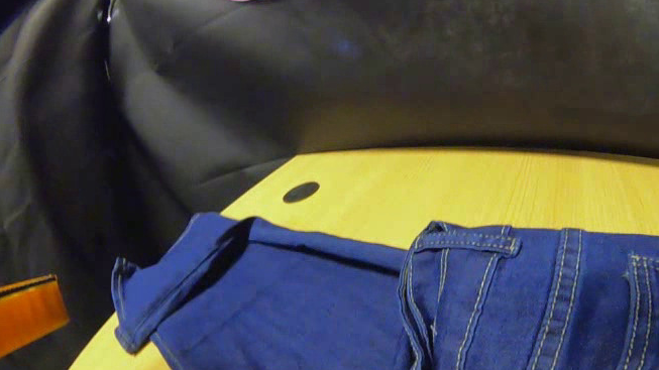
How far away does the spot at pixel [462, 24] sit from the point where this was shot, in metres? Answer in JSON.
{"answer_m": 0.279}
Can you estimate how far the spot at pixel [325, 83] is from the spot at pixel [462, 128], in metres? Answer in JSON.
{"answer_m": 0.188}
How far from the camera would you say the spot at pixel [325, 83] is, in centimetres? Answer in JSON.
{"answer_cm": 41.3}
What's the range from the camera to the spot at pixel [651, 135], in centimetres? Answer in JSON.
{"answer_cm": 21.9}
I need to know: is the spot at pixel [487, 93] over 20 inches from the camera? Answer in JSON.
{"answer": false}
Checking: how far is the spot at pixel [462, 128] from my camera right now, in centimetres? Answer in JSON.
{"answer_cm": 35.8}
